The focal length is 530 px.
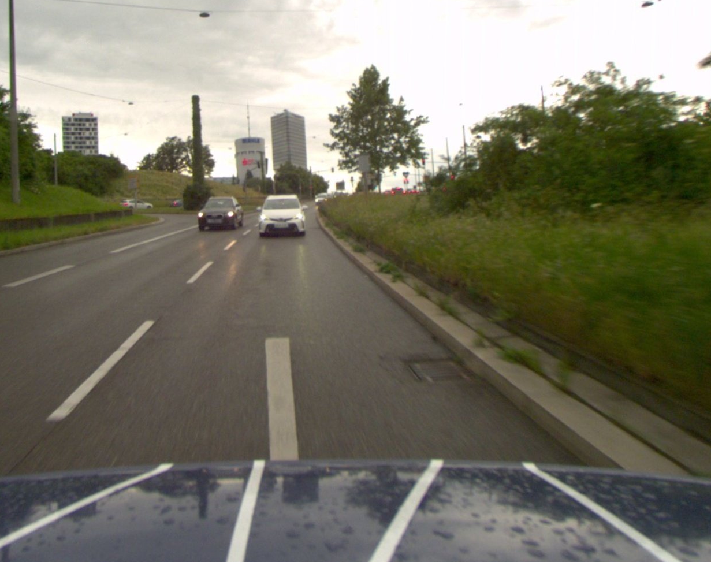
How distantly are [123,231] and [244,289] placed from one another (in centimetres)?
1777

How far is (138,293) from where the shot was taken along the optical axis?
897 cm

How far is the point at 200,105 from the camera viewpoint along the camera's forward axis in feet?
163

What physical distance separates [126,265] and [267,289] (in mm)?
5186

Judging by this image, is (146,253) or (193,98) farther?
(193,98)

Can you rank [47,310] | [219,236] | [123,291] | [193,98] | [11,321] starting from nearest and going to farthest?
[11,321] < [47,310] < [123,291] < [219,236] < [193,98]

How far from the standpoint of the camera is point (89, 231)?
67.6ft

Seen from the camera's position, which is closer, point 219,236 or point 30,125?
point 219,236

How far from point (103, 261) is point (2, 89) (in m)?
21.6

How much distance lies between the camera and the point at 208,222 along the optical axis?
76.8ft

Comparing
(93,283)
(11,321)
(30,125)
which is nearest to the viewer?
(11,321)

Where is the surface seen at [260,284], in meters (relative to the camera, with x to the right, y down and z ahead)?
(-2.04, 0.07, 9.71)

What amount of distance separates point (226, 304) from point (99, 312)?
1.93 m

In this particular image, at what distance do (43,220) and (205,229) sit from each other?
7.18 m

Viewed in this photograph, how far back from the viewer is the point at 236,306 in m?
7.92

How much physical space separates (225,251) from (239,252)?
649 millimetres

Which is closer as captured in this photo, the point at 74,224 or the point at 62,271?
the point at 62,271

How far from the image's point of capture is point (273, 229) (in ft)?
66.9

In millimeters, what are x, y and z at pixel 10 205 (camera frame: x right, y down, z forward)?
(-15979, -3170, 20710)

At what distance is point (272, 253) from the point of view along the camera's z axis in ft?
50.0

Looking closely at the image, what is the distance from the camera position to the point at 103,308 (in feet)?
25.2

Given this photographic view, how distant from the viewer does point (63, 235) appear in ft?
60.3

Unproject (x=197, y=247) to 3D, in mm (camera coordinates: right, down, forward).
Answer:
(-5724, -1079, 16817)
